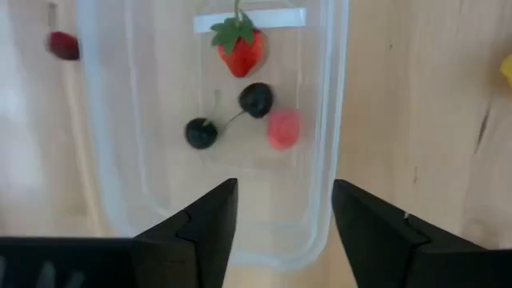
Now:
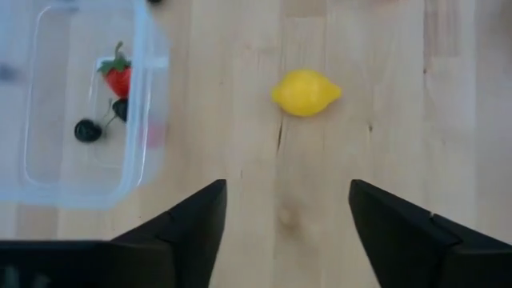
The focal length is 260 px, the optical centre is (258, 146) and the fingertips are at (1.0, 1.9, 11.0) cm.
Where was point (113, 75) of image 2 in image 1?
[237, 48]
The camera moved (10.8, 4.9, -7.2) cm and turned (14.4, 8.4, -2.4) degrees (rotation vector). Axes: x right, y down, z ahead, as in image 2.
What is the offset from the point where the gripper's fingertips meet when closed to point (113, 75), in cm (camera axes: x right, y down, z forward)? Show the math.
Same point in image 1: (237, 48)
Lens distortion: small
Without the rotation = (237, 48) rotated by (-14.4, -8.4, 2.4) degrees = (203, 115)
Disparity in x = 203 − 113 = 90 px
Pixels from centre = 203 − 258 = -55 px
Depth = (focal length × move right − pixels from centre × move ahead) ÷ disparity = (260 × 10.8 − (-55) × (-7.2)) ÷ 90 = (2808 − 396) ÷ 90 = 2412 ÷ 90 = 26.8 cm
Right of the camera ≈ -15.1 cm
Down from the camera ≈ -7.4 cm
Offset = (right, down, depth) − fingertips = (-15.1, -7.4, 26.8) − (1.0, 1.9, 11.0) = (-16.1, -9.3, 15.8) cm
Between the fingers? no
